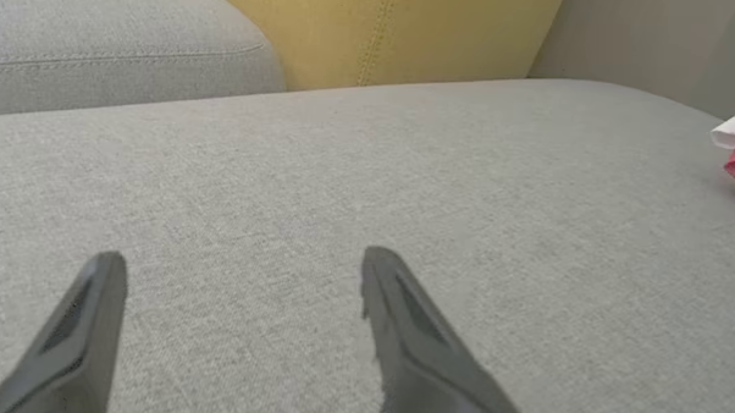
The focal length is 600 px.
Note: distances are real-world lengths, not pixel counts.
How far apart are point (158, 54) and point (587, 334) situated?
0.388 m

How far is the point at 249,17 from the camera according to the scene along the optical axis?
2.179 ft

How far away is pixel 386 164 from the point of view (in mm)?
289

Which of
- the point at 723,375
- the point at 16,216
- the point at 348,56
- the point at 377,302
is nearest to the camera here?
the point at 377,302

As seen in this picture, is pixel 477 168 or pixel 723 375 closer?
pixel 723 375

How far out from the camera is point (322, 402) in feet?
0.511

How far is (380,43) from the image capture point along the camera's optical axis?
59.2 centimetres

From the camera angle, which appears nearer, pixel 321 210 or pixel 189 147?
pixel 321 210

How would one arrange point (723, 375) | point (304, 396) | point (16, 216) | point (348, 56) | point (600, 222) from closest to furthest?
point (304, 396), point (16, 216), point (723, 375), point (600, 222), point (348, 56)

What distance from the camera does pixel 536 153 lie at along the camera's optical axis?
1.164 ft

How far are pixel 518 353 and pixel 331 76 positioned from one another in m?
0.464

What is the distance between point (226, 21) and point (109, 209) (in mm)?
402

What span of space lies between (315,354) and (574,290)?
113 mm

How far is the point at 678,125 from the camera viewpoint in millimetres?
507

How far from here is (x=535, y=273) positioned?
239 mm

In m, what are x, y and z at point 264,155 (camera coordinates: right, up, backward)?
(-0.046, 0.023, -0.267)

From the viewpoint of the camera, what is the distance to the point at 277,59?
601 millimetres

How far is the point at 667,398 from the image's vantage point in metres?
0.202

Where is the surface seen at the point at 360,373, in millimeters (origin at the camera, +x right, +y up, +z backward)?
(-2, -46, -169)

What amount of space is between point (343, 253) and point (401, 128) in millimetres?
142

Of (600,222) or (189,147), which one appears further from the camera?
(600,222)

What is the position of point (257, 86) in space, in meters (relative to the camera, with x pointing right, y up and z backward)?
(-0.103, 0.113, -0.554)

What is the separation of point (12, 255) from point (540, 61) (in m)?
0.739
